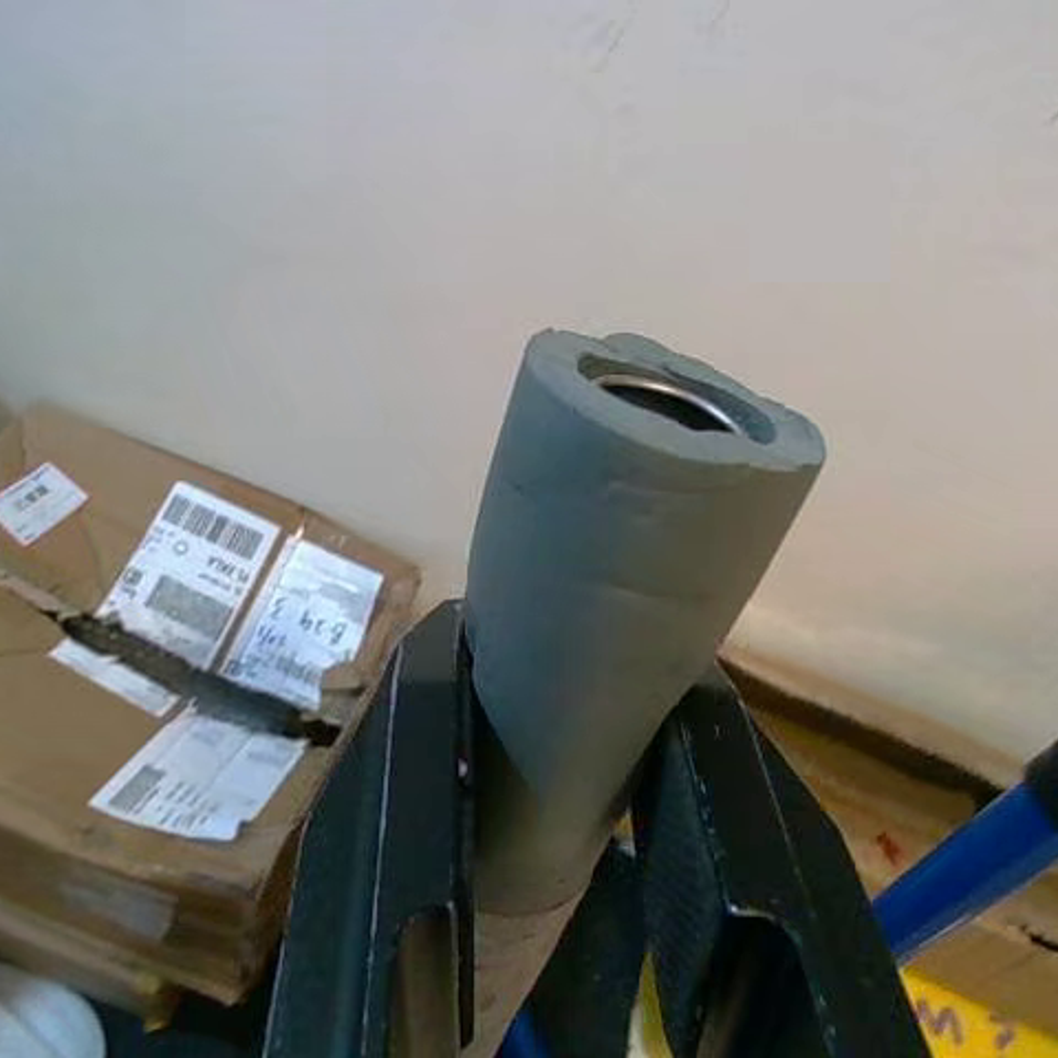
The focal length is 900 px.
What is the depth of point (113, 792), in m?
0.570
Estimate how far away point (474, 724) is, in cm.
8.1
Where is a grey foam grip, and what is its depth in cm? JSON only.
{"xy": [635, 519], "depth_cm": 6.6}
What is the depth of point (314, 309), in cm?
59.5
